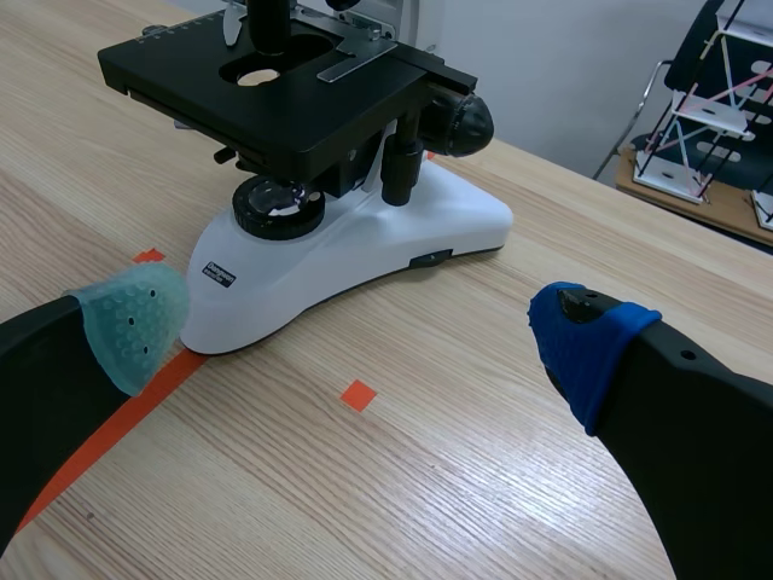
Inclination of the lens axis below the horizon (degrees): 49
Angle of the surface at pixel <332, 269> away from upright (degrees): 6
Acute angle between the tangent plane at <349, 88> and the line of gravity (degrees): 89
